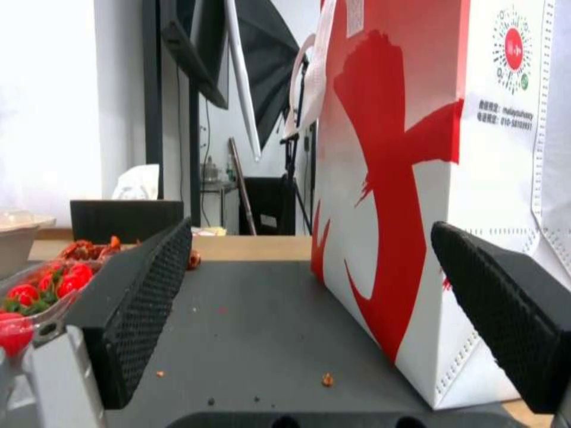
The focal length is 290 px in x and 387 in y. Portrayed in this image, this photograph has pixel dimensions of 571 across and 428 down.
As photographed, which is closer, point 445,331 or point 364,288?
point 445,331

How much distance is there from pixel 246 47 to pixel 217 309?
1.128 metres

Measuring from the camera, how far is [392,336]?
240 mm

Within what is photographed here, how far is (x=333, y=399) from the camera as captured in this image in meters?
0.219

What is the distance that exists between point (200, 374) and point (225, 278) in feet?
0.722

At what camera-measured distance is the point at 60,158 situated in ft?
2.347

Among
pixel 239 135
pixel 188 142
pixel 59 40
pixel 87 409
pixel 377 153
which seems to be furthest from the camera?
pixel 239 135

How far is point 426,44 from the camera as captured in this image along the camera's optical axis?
0.188m

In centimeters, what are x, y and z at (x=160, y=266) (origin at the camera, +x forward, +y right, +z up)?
(9.3, -4.1, -1.2)

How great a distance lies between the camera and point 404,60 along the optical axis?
20.6 cm

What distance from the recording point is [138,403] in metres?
0.215

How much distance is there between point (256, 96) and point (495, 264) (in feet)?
4.248

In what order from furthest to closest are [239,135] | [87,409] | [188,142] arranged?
[239,135]
[188,142]
[87,409]

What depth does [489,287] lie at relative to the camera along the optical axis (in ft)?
0.286

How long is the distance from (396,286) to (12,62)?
962 mm

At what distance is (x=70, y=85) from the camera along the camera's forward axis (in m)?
0.725

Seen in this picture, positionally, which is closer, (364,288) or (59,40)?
(364,288)

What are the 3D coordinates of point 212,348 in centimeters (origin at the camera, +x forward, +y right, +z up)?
(28.5, -7.4, -9.9)

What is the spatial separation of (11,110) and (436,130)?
0.970 metres

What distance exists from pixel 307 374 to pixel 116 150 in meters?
0.814

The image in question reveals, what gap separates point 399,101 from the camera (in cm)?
21.3

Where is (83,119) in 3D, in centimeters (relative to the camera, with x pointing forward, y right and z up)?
(72.7, -51.8, 18.3)

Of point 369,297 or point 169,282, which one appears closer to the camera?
point 169,282
